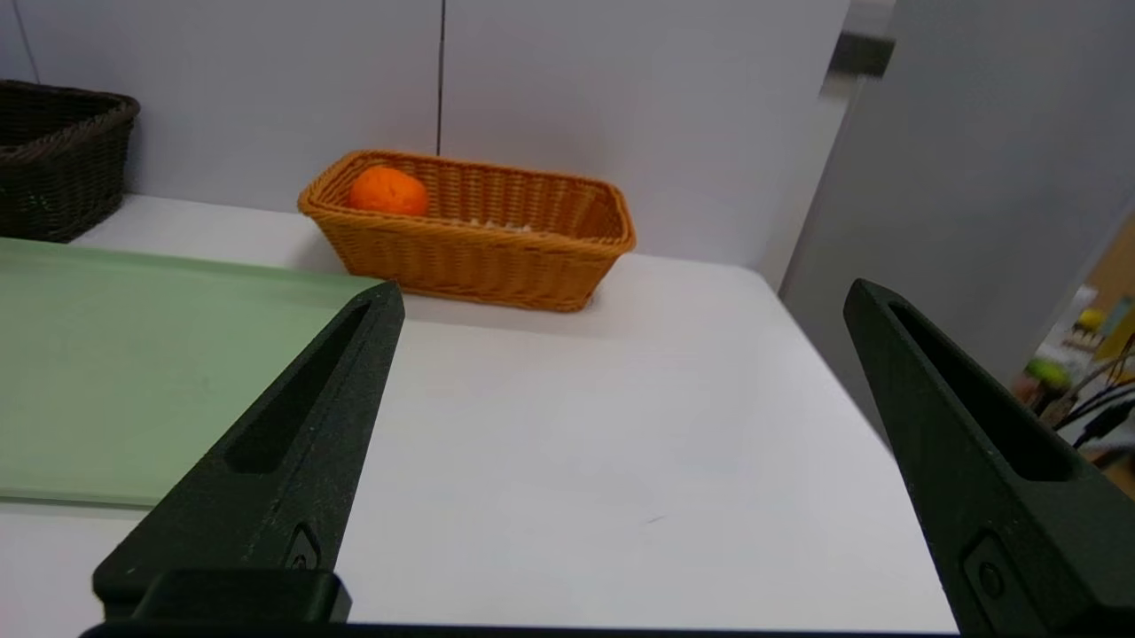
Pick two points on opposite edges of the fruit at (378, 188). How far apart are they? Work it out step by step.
True size ≈ 7.0 cm
Edges: (350, 185), (428, 194)
Size in pixels = √((428 - 350)² + (194 - 185)²) = 79 px
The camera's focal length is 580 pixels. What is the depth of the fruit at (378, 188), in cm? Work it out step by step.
Distance from the camera = focal length · true size / size in pixels = 580 · 7.0 / 79 = 51.4 cm
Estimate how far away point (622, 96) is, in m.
0.611
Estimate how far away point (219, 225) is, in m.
0.584
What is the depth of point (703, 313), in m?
0.592
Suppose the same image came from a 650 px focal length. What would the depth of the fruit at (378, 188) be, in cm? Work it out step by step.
Distance from the camera = focal length · true size / size in pixels = 650 · 7.0 / 79 = 57.6 cm
